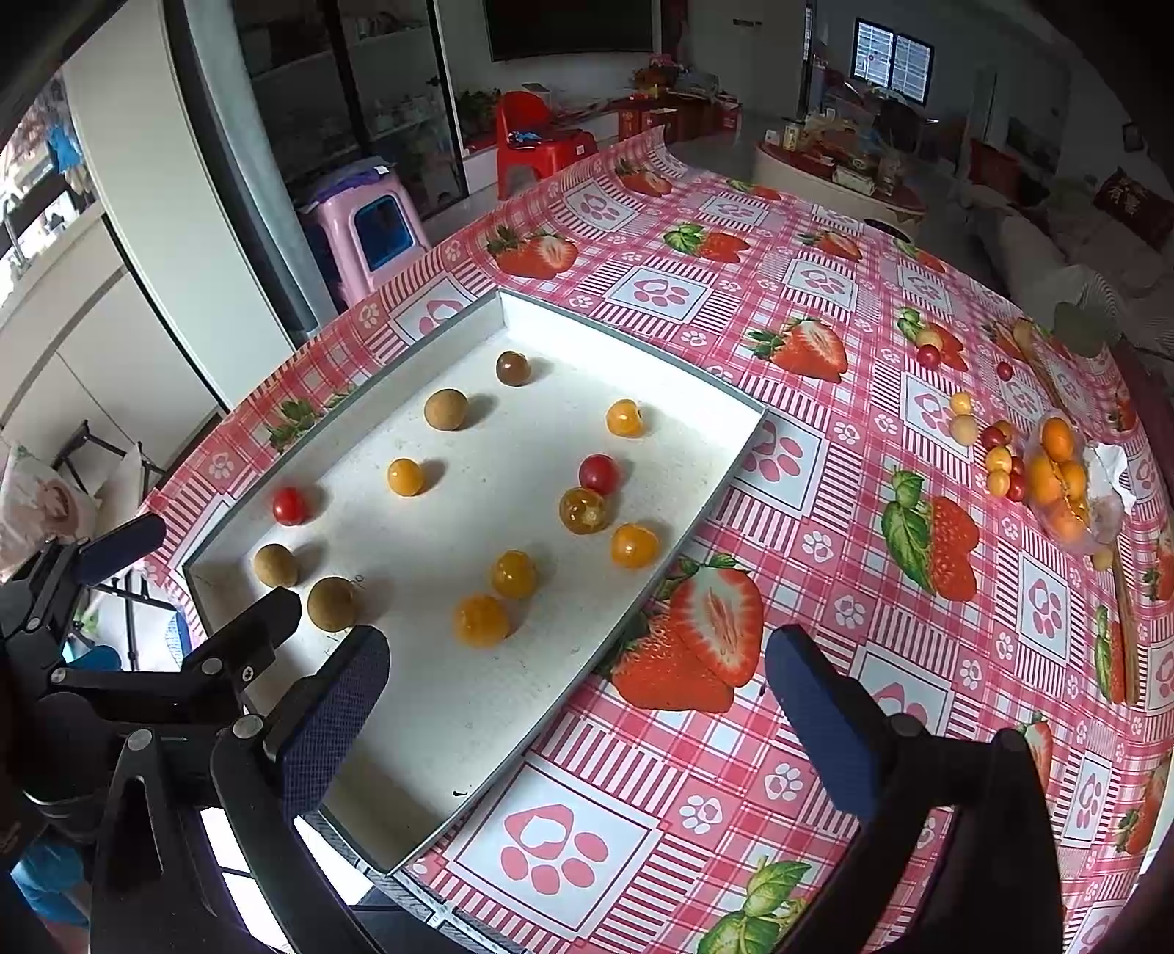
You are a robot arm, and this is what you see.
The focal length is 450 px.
Operator: What displacement of the glossy yellow-orange tomato at (515, 577), in camera-frame left/right, up/down and forward/back, would make it coincide with the red cherry tomato at (596, 472)? [inches] Round it.
Robot: 1 inch to the right, 2 inches up, 1 inch forward
Operator: Is the glossy yellow-orange tomato at (515, 577) under 0.4 inches across?
Robot: no
